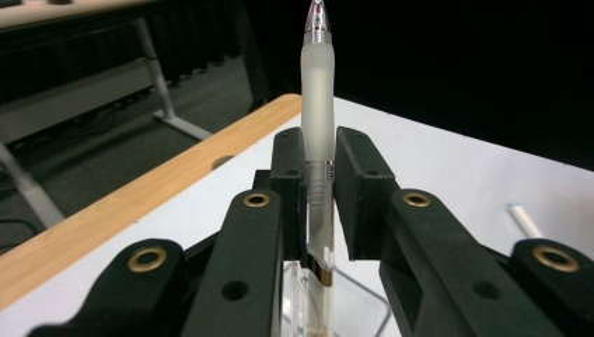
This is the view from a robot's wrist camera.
What's the distance from my viewpoint to the point at (x=406, y=166), in cm? Answer in a sentence.

It's about 41.5cm away.

distance from camera to the box at (x=350, y=298), in cm? Answer in a sentence.

It's about 19.4cm away.

Which one's nearer, the point at (x=86, y=104) or the pen at (x=318, y=106)? Answer in a sentence.

The pen at (x=318, y=106) is closer.

